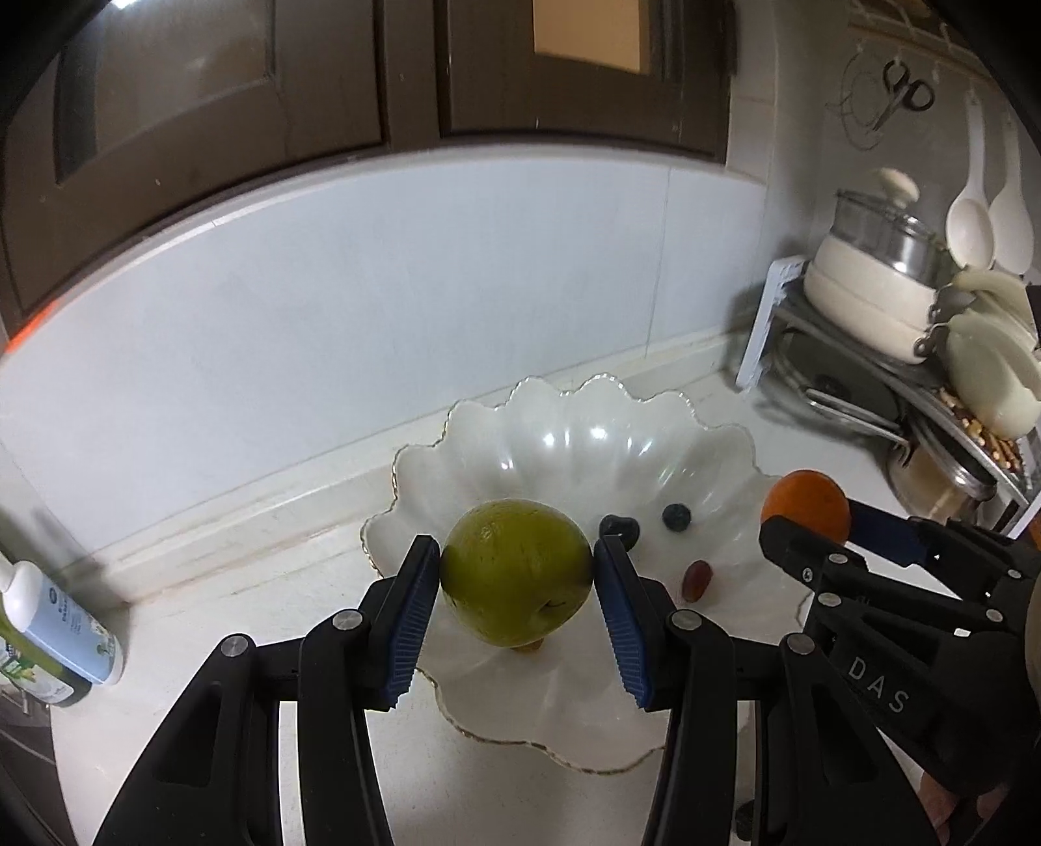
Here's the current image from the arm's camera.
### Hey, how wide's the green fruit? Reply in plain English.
Maybe 0.042 m.

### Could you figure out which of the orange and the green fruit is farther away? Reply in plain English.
The orange is further.

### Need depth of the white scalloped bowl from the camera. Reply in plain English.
The white scalloped bowl sits about 0.326 m away.

